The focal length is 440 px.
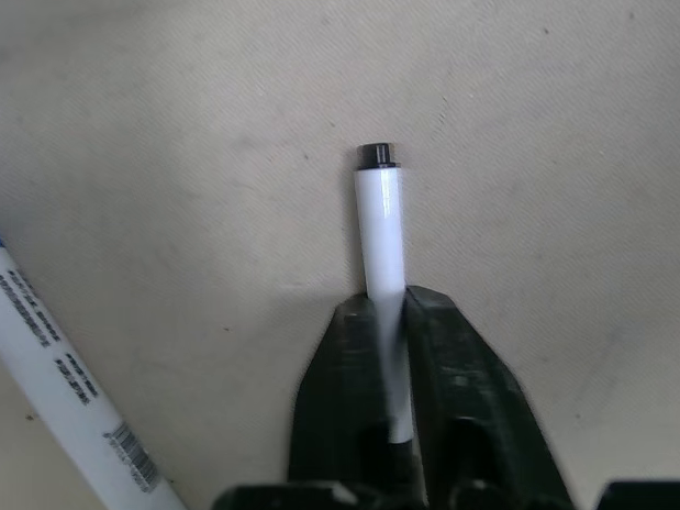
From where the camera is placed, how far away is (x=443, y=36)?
0.324 feet

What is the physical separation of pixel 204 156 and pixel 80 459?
8.1cm

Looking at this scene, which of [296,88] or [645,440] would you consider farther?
[645,440]

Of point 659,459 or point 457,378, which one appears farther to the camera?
point 659,459

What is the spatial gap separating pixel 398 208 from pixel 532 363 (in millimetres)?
62

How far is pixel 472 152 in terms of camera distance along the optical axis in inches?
4.13

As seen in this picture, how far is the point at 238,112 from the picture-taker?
0.101 m

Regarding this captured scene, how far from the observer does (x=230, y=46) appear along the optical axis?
0.318 feet

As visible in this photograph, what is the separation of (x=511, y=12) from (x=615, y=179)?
0.159ft

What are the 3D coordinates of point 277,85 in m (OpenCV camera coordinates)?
(-0.014, -0.039, 0.100)

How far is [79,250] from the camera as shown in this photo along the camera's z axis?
0.106m

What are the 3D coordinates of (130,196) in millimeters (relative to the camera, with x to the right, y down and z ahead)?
(-50, -14, 104)

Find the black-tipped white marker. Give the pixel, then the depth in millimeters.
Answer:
(379, 222), 93 millimeters

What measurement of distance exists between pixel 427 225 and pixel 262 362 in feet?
0.184

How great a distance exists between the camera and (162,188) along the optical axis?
10.4cm

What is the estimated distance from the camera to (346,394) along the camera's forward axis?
0.066 meters

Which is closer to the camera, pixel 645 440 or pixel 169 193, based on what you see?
pixel 169 193

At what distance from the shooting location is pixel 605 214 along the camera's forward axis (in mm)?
110
